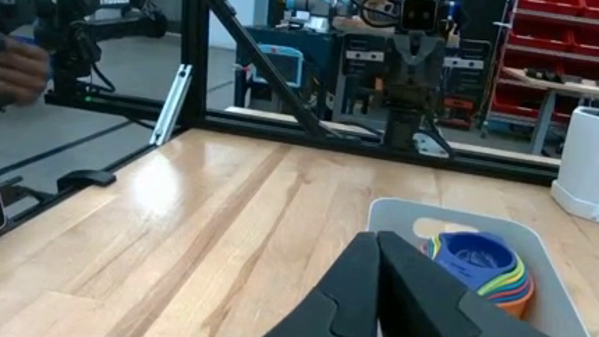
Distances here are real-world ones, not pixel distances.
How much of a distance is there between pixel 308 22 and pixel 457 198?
2257 mm

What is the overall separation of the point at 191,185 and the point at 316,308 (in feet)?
1.688

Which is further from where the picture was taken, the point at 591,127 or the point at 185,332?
the point at 591,127

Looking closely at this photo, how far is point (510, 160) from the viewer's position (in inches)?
28.82

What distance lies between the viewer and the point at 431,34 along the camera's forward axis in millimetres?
553

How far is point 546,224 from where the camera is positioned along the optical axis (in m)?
0.557

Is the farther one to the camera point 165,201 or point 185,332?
point 165,201

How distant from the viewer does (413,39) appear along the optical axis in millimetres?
547

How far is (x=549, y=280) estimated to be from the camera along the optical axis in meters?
0.301

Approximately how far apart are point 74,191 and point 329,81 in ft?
7.537

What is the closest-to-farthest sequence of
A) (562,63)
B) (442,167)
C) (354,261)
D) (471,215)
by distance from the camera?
(354,261) < (471,215) < (442,167) < (562,63)

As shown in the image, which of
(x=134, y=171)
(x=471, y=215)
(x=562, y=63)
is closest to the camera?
(x=471, y=215)

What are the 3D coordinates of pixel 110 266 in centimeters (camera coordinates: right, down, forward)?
(-16.0, 8.4, 39.4)

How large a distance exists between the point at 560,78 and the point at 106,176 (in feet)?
11.110

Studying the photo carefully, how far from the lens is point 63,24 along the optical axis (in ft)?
2.531

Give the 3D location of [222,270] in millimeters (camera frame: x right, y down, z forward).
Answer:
(-67, 90, 402)

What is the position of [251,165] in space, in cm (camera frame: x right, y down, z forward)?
(-6.7, -0.5, 64.9)

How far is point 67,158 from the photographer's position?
2849 mm

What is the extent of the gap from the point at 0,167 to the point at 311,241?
8.609 ft

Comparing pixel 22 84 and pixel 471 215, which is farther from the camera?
pixel 22 84

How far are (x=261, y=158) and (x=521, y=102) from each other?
3.459 m

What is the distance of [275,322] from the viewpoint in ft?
1.131

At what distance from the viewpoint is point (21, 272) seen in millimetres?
376
